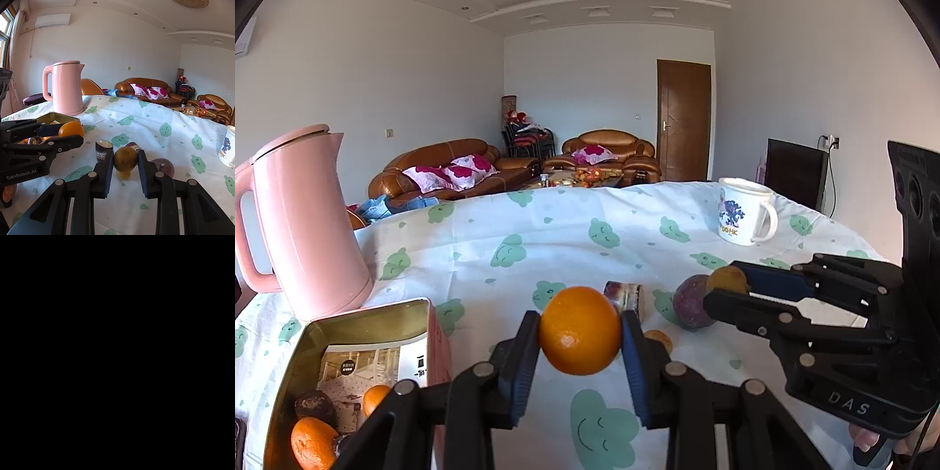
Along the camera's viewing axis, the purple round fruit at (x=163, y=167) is fourteen centimetres out.
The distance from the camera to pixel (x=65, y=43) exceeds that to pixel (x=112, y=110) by one hundred forty-one centimetres.
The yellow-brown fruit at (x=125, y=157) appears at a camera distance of ten centimetres.
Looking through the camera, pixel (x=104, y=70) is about two hundred fifty-six centimetres away.
